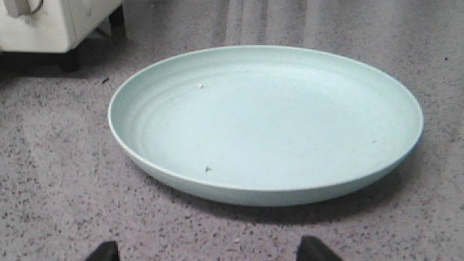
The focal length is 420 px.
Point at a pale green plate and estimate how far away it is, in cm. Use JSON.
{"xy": [248, 124], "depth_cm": 30.1}
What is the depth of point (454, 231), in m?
0.21
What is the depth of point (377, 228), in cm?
21.7
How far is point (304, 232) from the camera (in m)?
0.22
